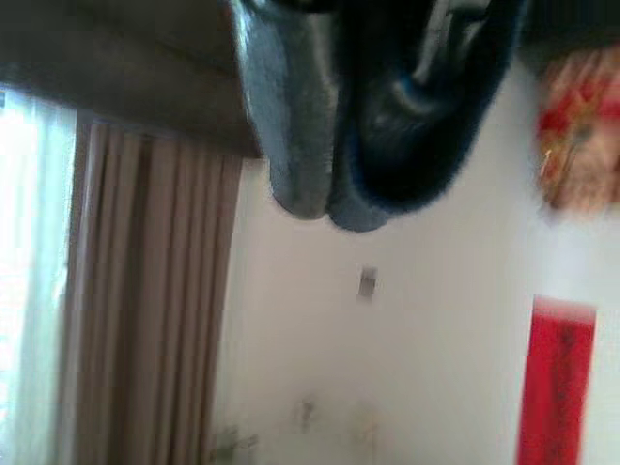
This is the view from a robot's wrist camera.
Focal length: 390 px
The range from the camera to the surface at (342, 56) is 7 cm.
The distance between the lens and the surface at (89, 272) is 107 cm.
The estimated depth of the surface at (87, 334) from the camera is 109 cm.
Comparing how far the surface at (571, 159) and the surface at (104, 158) are from the camera, the nearer is the surface at (571, 159).
In camera coordinates, the surface at (130, 173) has a depth of 106 cm.
The Euclidean distance from the surface at (70, 397) to the surface at (571, 159) measures 146 cm.
The range from the camera to the surface at (70, 397) is 109 cm.
